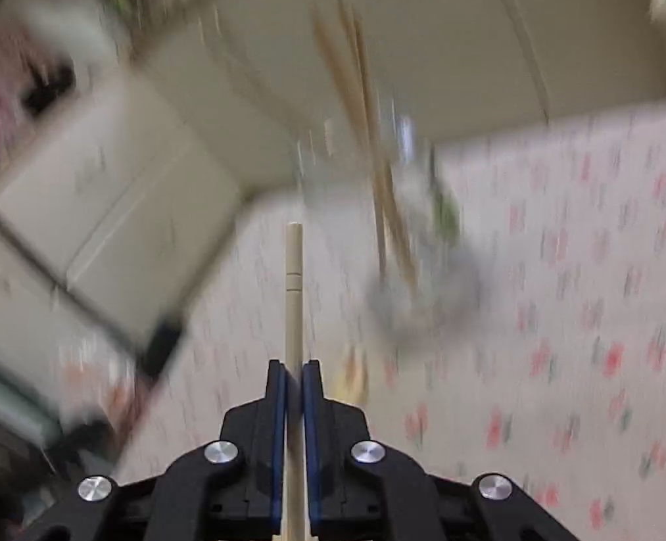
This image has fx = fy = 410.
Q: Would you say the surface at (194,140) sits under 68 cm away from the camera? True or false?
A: false
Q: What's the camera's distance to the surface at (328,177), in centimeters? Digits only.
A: 22.6
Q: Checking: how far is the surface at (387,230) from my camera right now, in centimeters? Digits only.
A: 24.1
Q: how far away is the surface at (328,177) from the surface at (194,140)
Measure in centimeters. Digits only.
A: 131.4
